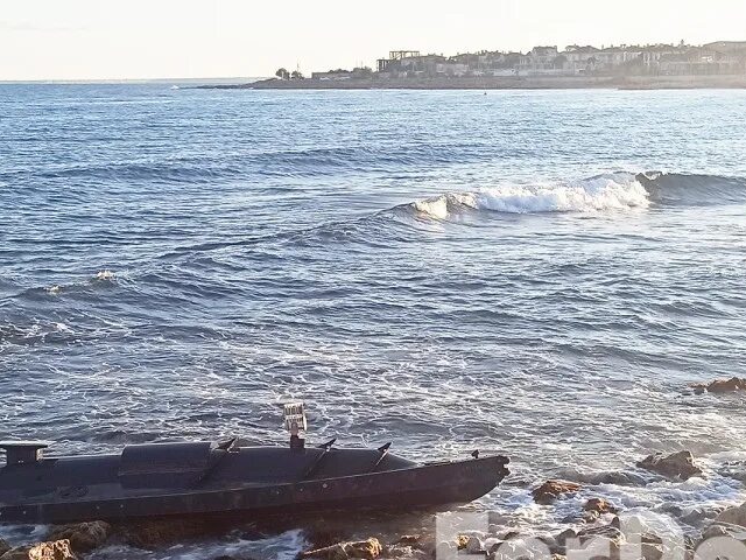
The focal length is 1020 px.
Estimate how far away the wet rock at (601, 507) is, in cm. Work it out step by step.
Endpoints: (584, 503), (616, 511)
Real size: about 38.5 cm
Size in the image = sqrt((616 - 584)^2 + (511 - 503)^2) = 33 px
Depth = focal length * real size / size in the image = 1020 * 38.5 / 33 = 1190.0 cm
